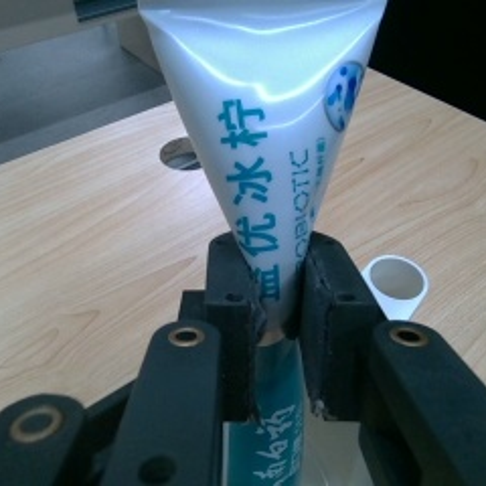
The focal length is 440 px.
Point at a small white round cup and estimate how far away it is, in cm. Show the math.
Position in the image: (395, 276)
Edge pixels: (372, 261), (418, 307)
Size in the image = √((418 - 372)² + (307 - 261)²) = 65 px
Real size ≈ 2.4 cm
Depth = focal length × real size / size in the image = 440 × 2.4 / 65 = 16.2 cm
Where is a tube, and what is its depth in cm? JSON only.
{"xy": [260, 59], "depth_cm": 7.1}
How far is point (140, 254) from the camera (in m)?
0.301
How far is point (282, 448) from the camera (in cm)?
11.2
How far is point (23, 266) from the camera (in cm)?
29.6
